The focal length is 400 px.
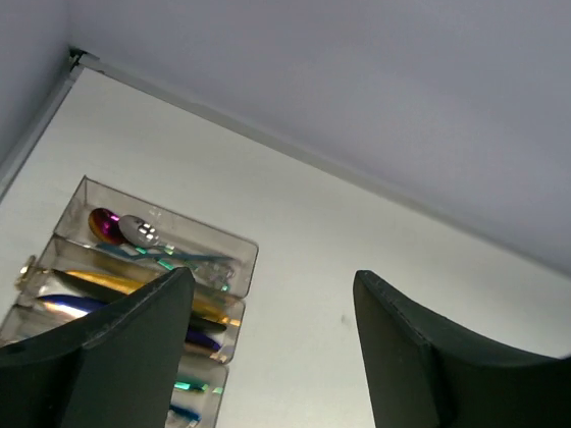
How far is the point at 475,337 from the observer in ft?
0.271

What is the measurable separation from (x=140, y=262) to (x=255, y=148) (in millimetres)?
276

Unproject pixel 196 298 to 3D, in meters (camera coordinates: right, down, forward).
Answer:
(-0.116, 0.109, 0.512)

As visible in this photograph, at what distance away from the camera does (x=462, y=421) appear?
0.193 ft

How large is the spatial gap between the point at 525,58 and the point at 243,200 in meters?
0.423

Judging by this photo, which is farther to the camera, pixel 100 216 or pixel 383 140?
pixel 383 140

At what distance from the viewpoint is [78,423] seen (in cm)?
6.9

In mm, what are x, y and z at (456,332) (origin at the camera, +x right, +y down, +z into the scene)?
(37, 26, 85)

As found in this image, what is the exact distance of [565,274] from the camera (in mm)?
883

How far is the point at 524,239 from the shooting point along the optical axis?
84.5 centimetres

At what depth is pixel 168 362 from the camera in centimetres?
12.1

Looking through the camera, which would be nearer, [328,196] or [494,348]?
[494,348]

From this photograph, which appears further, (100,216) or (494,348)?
(100,216)

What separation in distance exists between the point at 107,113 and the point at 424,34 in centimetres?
44.8

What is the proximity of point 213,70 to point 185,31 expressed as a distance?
6.8 centimetres

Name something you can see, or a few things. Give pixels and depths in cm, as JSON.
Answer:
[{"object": "tray", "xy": [241, 248], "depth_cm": 57.6}]

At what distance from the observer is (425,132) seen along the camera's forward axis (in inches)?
25.10

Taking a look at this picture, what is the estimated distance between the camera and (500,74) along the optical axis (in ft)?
1.744
